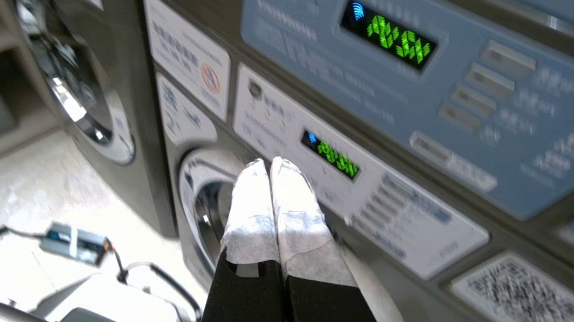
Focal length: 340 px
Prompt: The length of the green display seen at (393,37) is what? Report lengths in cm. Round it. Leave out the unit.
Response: 7

